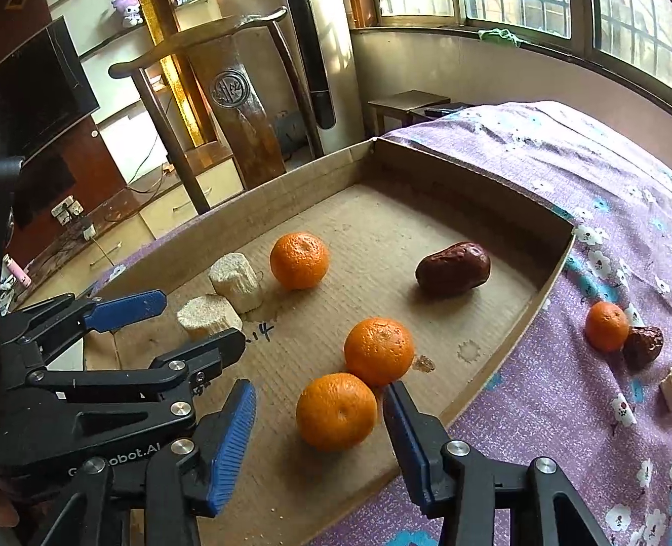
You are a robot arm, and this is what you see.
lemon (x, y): Not in this picture
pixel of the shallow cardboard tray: 442,377
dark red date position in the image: 452,268
